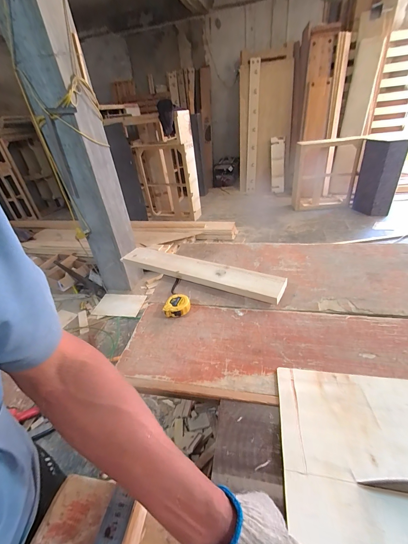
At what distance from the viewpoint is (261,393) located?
469 mm

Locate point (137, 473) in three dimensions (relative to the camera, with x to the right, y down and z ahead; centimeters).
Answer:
(-7.1, 21.8, 26.2)

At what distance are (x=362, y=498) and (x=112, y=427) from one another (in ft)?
1.138

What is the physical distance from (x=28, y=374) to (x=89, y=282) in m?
2.119

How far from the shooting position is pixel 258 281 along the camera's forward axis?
2.285 feet

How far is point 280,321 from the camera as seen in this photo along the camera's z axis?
620 millimetres

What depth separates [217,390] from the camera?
0.479 metres

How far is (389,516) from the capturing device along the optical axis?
1.008ft

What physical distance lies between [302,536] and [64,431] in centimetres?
31.9

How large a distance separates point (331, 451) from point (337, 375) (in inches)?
5.58

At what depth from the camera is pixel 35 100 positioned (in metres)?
1.324

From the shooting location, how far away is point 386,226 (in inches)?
92.27

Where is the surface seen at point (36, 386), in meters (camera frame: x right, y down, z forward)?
(-0.179, 0.123, 0.261)

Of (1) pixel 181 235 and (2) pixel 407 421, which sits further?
(1) pixel 181 235

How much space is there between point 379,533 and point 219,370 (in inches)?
12.09

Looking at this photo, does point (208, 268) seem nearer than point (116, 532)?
No

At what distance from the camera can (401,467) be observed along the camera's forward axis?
0.350m

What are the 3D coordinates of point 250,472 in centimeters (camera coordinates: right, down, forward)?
(7.3, 31.2, 37.6)

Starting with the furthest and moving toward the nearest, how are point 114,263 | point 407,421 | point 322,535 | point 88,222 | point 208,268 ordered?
point 114,263, point 88,222, point 208,268, point 407,421, point 322,535

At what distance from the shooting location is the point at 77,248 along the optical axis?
7.844ft

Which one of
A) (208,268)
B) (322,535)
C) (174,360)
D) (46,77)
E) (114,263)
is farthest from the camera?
(114,263)

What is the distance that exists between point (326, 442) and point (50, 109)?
5.892 feet

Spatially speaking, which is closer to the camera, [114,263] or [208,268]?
[208,268]
